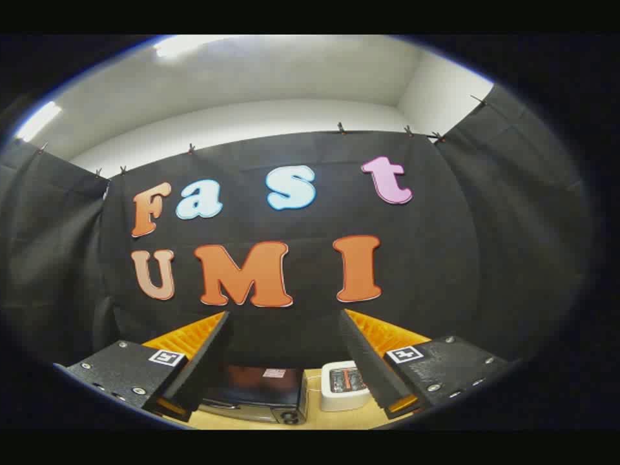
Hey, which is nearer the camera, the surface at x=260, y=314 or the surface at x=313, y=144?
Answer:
the surface at x=260, y=314
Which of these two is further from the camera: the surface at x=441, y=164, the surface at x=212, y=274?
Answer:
the surface at x=441, y=164
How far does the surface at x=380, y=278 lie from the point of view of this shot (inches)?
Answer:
~30.2 inches
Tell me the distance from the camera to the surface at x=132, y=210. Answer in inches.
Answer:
~31.8 inches
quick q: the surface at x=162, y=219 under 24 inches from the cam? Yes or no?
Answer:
no
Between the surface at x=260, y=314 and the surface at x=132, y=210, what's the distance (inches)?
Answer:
~35.0 inches
